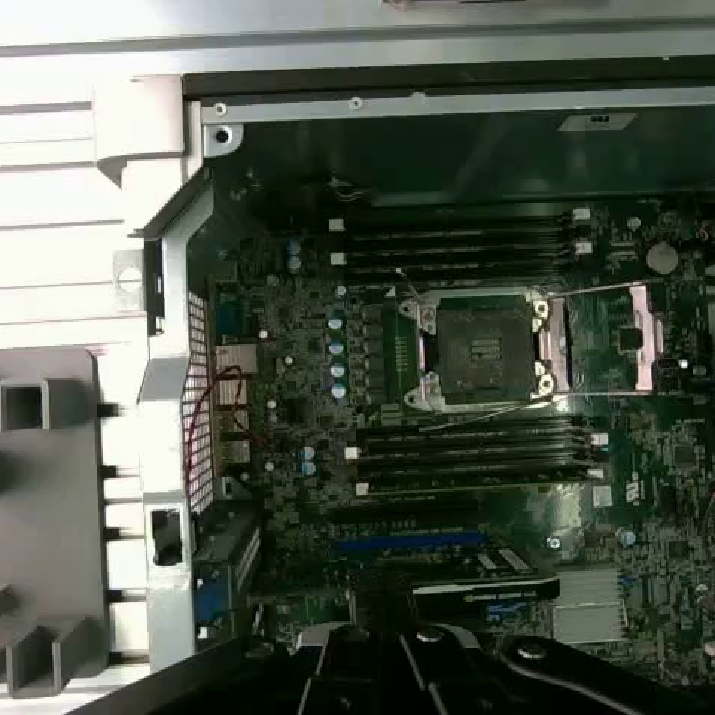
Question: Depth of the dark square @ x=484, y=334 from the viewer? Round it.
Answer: 36 cm

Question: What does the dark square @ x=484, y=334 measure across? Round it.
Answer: 6 cm

